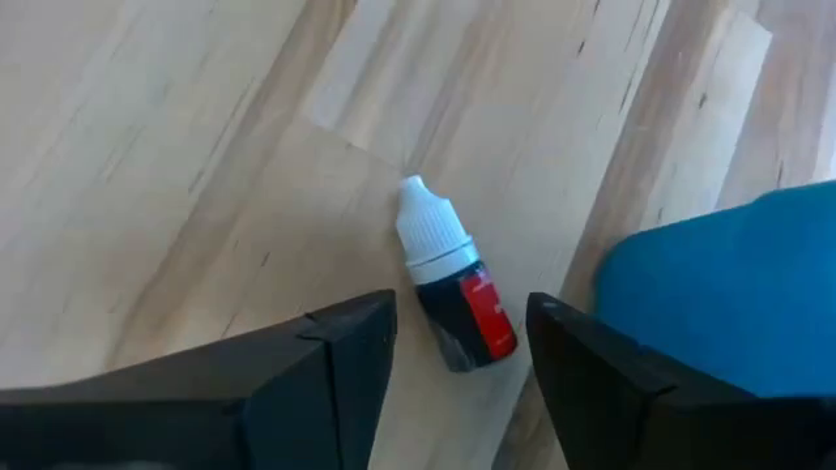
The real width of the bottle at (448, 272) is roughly 1.6 cm.
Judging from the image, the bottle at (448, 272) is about 4.8 cm long.
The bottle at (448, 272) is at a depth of 9.6 cm.
